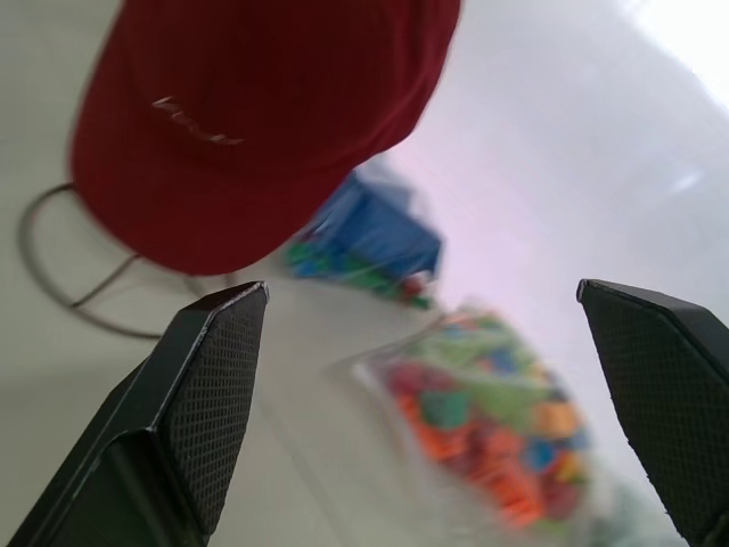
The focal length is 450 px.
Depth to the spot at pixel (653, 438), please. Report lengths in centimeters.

Roughly 7.6 centimeters

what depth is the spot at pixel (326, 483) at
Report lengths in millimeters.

Roughly 321 millimeters

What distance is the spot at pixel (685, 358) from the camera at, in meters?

Roughly 0.068 meters

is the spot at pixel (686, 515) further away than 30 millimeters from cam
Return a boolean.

True

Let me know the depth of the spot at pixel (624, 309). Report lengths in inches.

Roughly 3.4 inches

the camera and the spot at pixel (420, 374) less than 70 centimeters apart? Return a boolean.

True

